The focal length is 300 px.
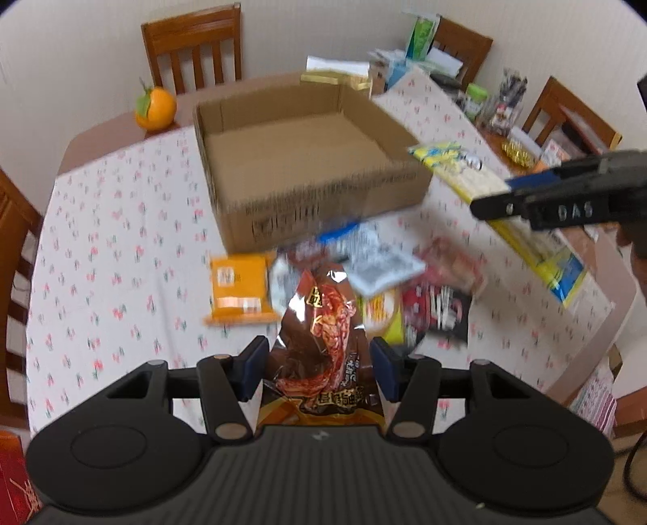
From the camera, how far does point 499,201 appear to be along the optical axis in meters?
0.164

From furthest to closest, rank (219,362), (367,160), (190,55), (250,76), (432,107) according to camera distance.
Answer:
(250,76)
(190,55)
(432,107)
(367,160)
(219,362)

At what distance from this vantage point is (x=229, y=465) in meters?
0.048

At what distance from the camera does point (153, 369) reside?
0.083 m

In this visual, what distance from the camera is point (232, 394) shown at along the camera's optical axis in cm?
7.6

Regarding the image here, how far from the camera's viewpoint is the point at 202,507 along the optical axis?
3.6 cm

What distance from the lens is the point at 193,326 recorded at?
0.881ft

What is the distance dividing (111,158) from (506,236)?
568 mm

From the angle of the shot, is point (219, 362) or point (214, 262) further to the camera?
point (214, 262)

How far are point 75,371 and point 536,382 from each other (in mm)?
498

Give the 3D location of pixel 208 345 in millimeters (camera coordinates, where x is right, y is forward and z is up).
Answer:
(-104, 260, -69)

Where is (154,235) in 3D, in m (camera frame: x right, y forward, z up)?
(-0.199, 0.322, 0.043)

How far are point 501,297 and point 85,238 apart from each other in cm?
53.7

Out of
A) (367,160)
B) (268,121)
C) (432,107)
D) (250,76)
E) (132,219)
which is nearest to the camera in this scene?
(132,219)

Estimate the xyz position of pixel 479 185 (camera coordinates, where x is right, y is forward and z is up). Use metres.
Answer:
(0.127, 0.209, 0.068)

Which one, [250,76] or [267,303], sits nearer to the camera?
[267,303]

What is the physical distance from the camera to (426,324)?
252mm

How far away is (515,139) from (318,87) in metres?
0.466

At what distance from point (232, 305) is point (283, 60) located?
1.298m

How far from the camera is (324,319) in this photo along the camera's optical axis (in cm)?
14.7

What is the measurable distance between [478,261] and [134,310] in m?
0.399

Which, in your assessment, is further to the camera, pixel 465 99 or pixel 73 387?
pixel 465 99

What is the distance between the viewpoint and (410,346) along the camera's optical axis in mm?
258
